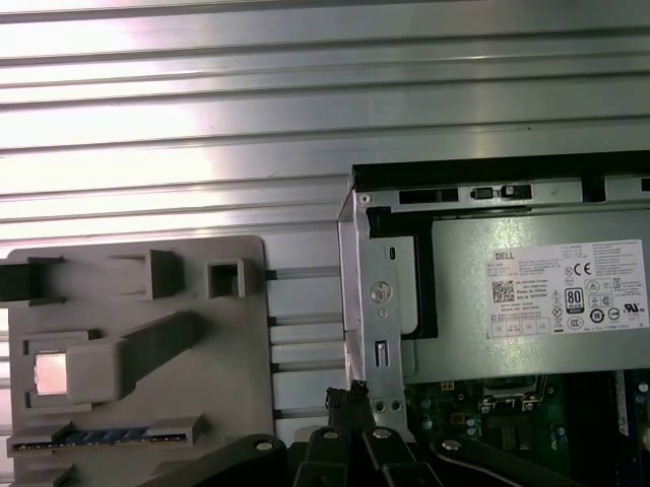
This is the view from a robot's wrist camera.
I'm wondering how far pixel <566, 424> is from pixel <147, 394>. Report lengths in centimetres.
34.9

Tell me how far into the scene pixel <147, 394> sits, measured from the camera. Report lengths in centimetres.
33.7

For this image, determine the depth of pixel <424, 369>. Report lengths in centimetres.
18.8

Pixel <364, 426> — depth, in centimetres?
12.8

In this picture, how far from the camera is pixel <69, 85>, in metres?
0.351

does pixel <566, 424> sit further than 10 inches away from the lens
yes

